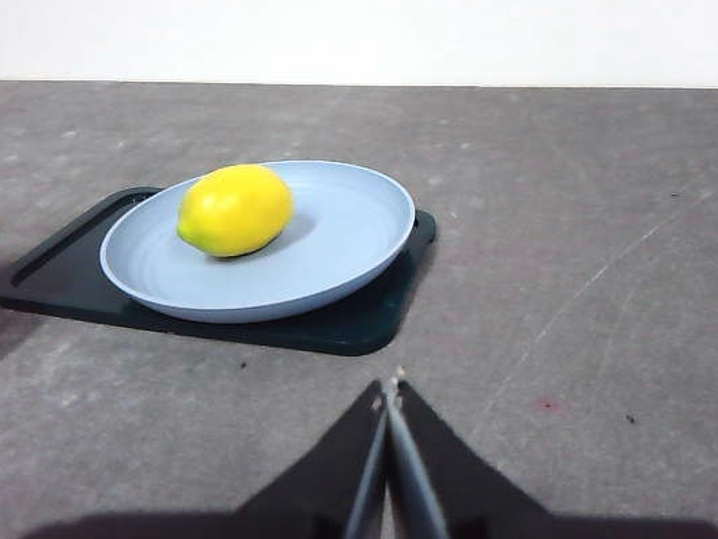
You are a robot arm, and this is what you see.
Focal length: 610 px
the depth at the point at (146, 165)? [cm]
About 59.0 cm

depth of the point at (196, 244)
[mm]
About 391 mm

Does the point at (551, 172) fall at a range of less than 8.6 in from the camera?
No

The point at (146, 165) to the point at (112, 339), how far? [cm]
About 27.3 cm

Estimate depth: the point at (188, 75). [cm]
About 82.5 cm

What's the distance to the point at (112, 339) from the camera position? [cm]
About 36.2 cm

